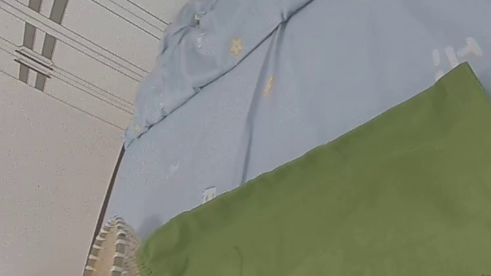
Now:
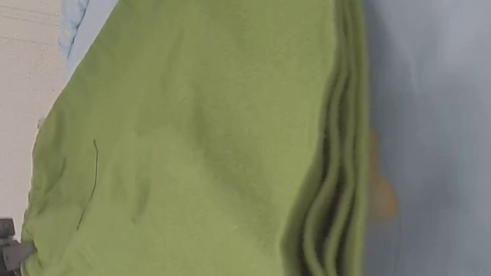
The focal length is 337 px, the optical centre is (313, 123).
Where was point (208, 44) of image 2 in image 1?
[405, 266]
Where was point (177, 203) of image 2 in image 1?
out of view
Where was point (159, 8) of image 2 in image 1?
[343, 213]
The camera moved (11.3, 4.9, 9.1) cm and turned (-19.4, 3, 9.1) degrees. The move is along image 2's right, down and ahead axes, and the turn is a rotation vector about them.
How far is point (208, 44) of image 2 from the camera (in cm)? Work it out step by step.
Same point in image 1: (405, 266)
Lens distortion: too large to triangulate
Depth ≈ 15.8 cm
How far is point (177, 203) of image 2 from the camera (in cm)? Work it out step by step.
Same point in image 1: out of view, so can't triangulate
Depth ≈ 16.2 cm
